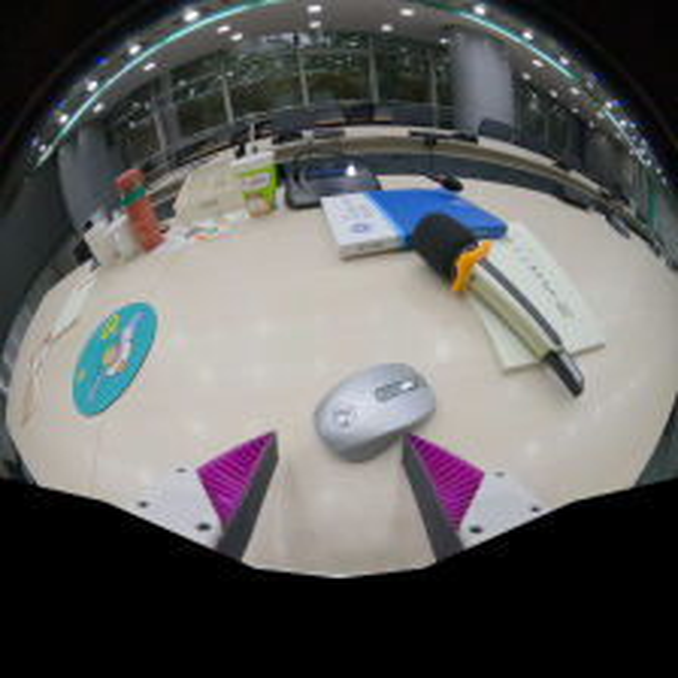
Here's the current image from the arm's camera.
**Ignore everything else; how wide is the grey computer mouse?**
In reality, the grey computer mouse is 58 mm wide.

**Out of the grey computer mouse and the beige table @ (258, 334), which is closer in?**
Of the grey computer mouse and the beige table, the one in front from the camera's view is the grey computer mouse.

